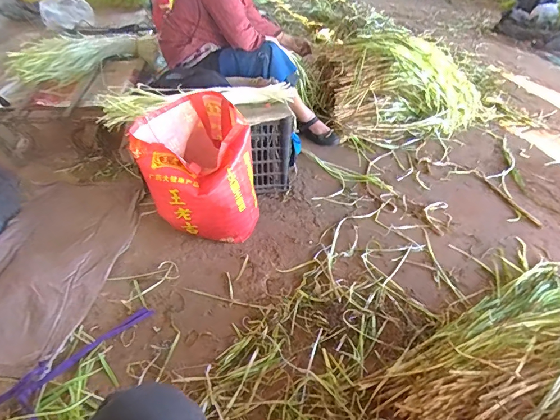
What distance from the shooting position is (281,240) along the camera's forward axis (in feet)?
3.894

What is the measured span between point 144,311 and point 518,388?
0.803 m

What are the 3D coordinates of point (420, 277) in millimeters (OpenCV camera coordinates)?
(410, 196, 1101)

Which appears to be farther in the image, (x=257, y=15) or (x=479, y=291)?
(x=257, y=15)

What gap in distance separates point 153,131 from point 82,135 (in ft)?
1.700

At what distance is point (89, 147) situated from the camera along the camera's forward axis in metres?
1.403

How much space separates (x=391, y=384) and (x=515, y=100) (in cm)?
202.6

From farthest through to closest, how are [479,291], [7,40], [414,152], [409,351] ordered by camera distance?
[7,40], [414,152], [479,291], [409,351]

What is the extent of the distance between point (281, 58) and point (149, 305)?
0.998 m

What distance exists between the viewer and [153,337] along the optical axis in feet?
2.968

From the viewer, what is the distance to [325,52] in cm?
168.0

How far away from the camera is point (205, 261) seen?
1105 millimetres

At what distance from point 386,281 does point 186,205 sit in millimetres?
600

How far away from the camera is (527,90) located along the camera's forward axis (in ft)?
7.624

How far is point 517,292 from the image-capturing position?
1.039 metres

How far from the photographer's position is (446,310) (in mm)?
1004

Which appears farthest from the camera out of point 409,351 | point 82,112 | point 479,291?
point 82,112

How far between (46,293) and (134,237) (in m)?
0.273

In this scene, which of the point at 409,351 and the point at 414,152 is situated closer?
the point at 409,351

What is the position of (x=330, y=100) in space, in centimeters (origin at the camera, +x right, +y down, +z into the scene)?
(22.8, -49.2, 170.1)

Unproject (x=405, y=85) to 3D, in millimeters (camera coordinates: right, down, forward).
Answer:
(569, -568, 1715)

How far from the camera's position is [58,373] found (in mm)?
819
